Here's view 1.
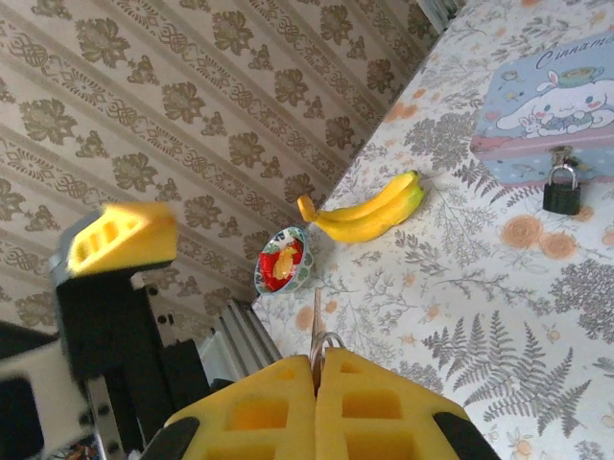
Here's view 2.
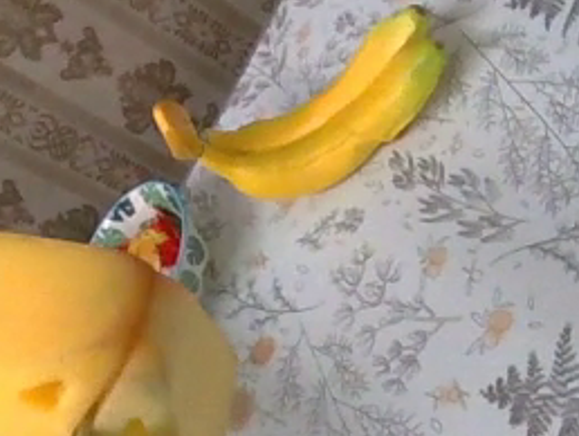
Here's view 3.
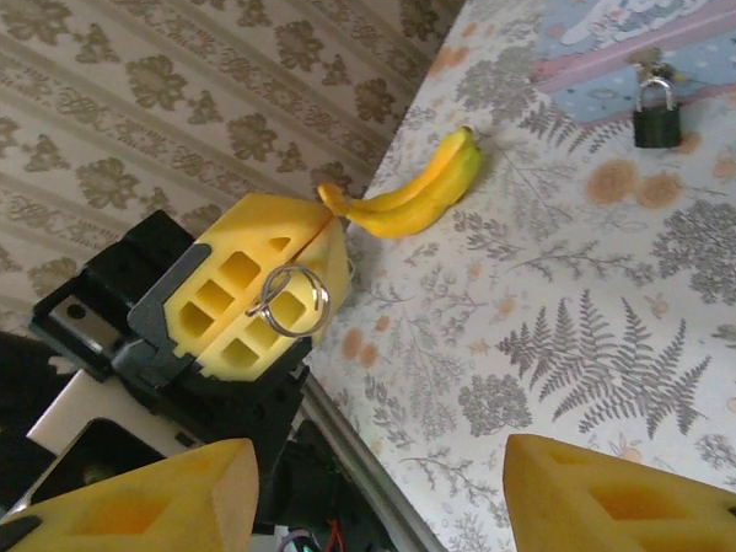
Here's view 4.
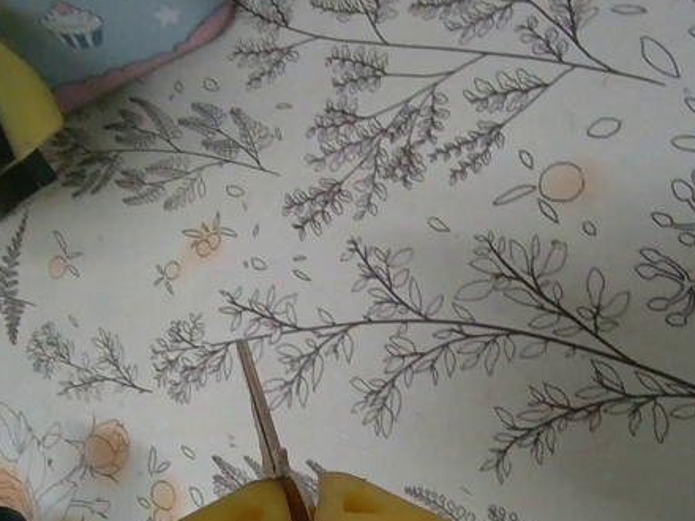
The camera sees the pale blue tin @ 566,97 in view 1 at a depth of 35.8 cm.
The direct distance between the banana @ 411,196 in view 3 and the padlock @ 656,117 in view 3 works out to 25.8 cm.
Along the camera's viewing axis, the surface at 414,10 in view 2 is 51.4 cm out.
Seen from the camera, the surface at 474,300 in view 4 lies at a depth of 14.0 cm.
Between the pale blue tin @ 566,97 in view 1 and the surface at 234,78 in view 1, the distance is 49.1 cm.
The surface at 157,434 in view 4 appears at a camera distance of 17.2 cm.
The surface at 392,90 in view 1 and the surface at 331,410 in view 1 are 80.8 cm apart.
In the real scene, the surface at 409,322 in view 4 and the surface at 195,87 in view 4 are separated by 10.2 cm, point to point.
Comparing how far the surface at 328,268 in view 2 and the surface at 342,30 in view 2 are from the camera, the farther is the surface at 342,30 in view 2.
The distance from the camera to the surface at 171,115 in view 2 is 53.2 cm.
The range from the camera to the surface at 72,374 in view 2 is 10.4 cm.
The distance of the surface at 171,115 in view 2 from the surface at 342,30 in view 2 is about 16.7 cm.
